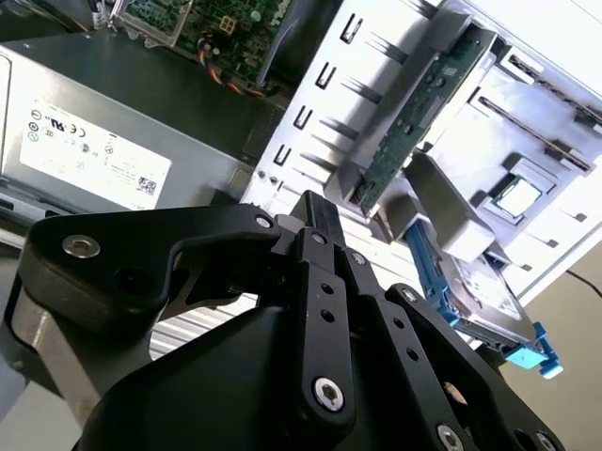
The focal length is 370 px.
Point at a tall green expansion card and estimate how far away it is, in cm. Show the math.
Position in the image: (446, 74)
Edges: (357, 201), (472, 37)
Span in the image = sqrt((472 - 357)^2 + (201 - 37)^2) = 200 px
Real span ≈ 15.3 cm
Depth = focal length * real span / span in the image = 370 * 15.3 / 200 = 28.3 cm
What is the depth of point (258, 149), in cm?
23.1
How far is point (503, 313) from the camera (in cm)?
30.7
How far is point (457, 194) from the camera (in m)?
0.285
